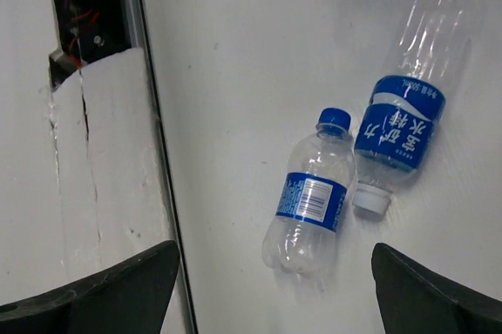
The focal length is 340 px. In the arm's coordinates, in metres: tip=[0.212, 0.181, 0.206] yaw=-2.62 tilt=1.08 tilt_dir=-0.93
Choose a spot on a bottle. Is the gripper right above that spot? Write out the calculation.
Bottle: pixel (299, 245)
Spot straight below the gripper: (319, 262)
Error right in the image ≈ -0.014 m
Error up in the image ≈ 0.013 m
Image right, in the arm's axes = (cos(yaw), sin(yaw)) = (cos(-2.62), sin(-2.62)) = (-0.867, -0.498)
Image up, in the arm's axes = (-sin(yaw), cos(yaw)) = (0.498, -0.867)
Move = error right × image right + error up × image up = -0.014 × (-0.867, -0.498) + 0.013 × (0.498, -0.867) = (0.019, -0.004) m
New position = tip + move = (0.212, 0.181) + (0.019, -0.004) = (0.231, 0.177) m
Distance to move = √(0.019² + (-0.004)²) = 0.019 m
Lined up (within 0.02 m)? 0.019 < 0.02, so yes
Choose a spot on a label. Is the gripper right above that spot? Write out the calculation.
Label: pixel (312, 199)
Spot straight below the gripper: (319, 262)
Error right in the image ≈ -0.003 m
Error up in the image ≈ 0.051 m
Image right, in the arm's axes = (cos(yaw), sin(yaw)) = (cos(-2.62), sin(-2.62)) = (-0.867, -0.498)
Image up, in the arm's axes = (-sin(yaw), cos(yaw)) = (0.498, -0.867)
Move = error right × image right + error up × image up = -0.003 × (-0.867, -0.498) + 0.051 × (0.498, -0.867) = (0.028, -0.043) m
New position = tip + move = (0.212, 0.181) + (0.028, -0.043) = (0.240, 0.138) m
Distance to move = √(0.028² + (-0.043)²) = 0.051 m
Lined up (within 0.02 m)? 0.051 ≥ 0.02, so no
